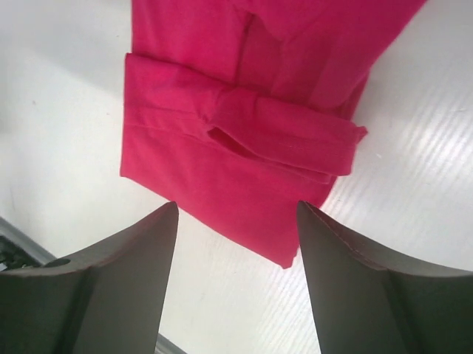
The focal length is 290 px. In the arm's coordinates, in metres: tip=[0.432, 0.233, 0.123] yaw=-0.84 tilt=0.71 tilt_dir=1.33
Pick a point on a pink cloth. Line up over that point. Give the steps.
Pink cloth: at (244, 88)
Going straight down, the gripper lands at: (284, 171)
Error right in the picture ~ -0.035 m
Error up in the picture ~ 0.062 m
Picture right, in the arm's axes = (cos(yaw), sin(yaw)) = (cos(-0.84), sin(-0.84)) = (0.667, -0.745)
Picture up, in the arm's axes = (-sin(yaw), cos(yaw)) = (0.745, 0.667)
Move = error right * picture right + error up * picture up = -0.035 * (0.667, -0.745) + 0.062 * (0.745, 0.667) = (0.023, 0.067) m
New position = tip + move = (0.432, 0.233) + (0.023, 0.067) = (0.455, 0.300) m
Length of the move = sqrt(0.023**2 + 0.067**2) = 0.071 m
Lined up before moving (within 0.02 m)? 0.071 >= 0.02, so no
